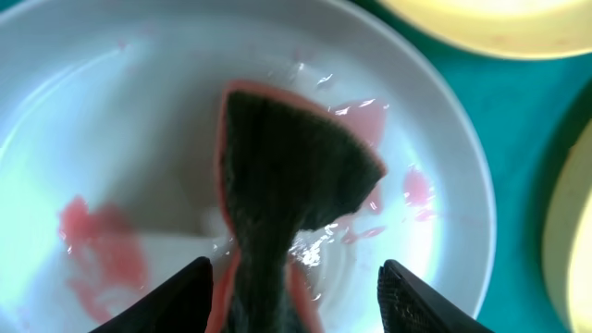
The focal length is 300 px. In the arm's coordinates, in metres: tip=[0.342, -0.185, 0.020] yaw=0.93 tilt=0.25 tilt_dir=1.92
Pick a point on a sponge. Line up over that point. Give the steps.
Sponge: pixel (299, 171)
Where the gripper would land: (287, 242)
Offset right in the picture ≈ -0.001 m
Offset up in the picture ≈ 0.036 m
Picture right, in the arm's axes = (cos(yaw), sin(yaw)) = (cos(0.93), sin(0.93)) = (0.598, 0.802)
Picture up, in the arm's axes = (-sin(yaw), cos(yaw)) = (-0.802, 0.598)
Move = offset right × picture right + offset up × picture up = -0.001 × (0.598, 0.802) + 0.036 × (-0.802, 0.598) = (-0.029, 0.021) m
New position = tip + move = (0.342, -0.185) + (-0.029, 0.021) = (0.313, -0.164) m
Length of the move = √((-0.029)² + 0.021²) = 0.036 m
Lined up to begin with (within 0.02 m)? 0.036 ≥ 0.02, so no
